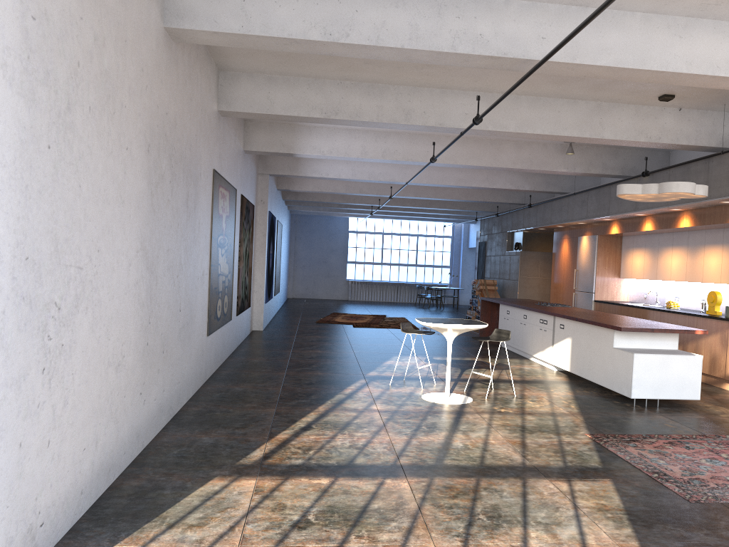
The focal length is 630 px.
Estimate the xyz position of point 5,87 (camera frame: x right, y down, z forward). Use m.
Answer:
(-1.63, -0.84, 2.66)

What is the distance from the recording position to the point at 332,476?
470 centimetres

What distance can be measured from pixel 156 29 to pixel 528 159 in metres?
7.91

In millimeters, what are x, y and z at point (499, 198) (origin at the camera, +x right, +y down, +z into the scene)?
(2986, -2458, 17435)

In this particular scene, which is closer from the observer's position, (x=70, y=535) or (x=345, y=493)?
(x=70, y=535)

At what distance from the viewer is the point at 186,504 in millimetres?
4039

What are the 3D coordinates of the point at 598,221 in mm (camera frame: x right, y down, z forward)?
(4338, -1386, 13214)

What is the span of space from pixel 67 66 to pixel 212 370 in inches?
228

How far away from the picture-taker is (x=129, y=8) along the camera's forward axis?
4292 mm

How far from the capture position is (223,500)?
13.6 ft

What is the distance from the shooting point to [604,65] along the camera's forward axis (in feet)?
18.6

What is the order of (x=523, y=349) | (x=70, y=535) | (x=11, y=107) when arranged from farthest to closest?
(x=523, y=349) → (x=70, y=535) → (x=11, y=107)

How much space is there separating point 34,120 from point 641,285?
40.5 ft

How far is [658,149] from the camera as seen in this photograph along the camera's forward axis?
11.8 m

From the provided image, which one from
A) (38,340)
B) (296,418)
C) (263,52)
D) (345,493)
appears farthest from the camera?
(263,52)

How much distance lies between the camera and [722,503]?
14.8 ft

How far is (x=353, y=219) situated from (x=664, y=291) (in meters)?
16.8

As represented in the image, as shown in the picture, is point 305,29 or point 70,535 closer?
point 70,535

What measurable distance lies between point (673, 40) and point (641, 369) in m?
3.81

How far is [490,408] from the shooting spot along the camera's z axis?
7.25 meters

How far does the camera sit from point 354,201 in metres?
19.8

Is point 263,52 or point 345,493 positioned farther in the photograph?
point 263,52

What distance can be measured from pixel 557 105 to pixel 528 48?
322cm
